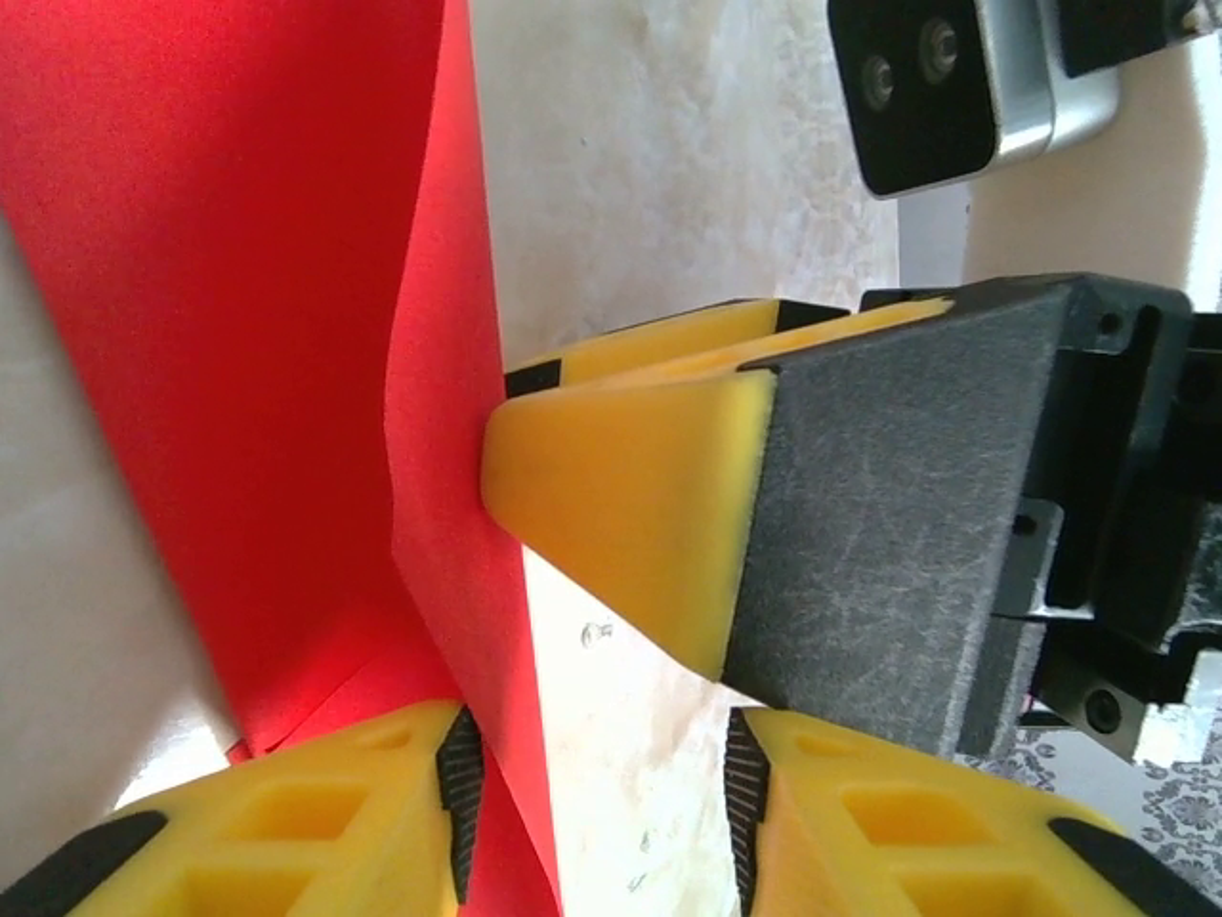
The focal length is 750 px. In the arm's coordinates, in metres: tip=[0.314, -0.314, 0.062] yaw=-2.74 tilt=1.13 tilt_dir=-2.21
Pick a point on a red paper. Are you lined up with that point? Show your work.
Red paper: pixel (214, 161)
Where the gripper would land, going straight down: (357, 689)
Error right in the image ≈ -0.025 m
Error up in the image ≈ 0.072 m
Image right, in the arm's axes = (cos(yaw), sin(yaw)) = (cos(-2.74), sin(-2.74)) = (-0.920, -0.391)
Image up, in the arm's axes = (-sin(yaw), cos(yaw)) = (0.391, -0.920)
Move = error right × image right + error up × image up = -0.025 × (-0.920, -0.391) + 0.072 × (0.391, -0.920) = (0.051, -0.056) m
New position = tip + move = (0.314, -0.314) + (0.051, -0.056) = (0.365, -0.370) m
Distance to move = √(0.051² + (-0.056)²) = 0.076 m
Lined up (within 0.02 m)? 0.076 ≥ 0.02, so no
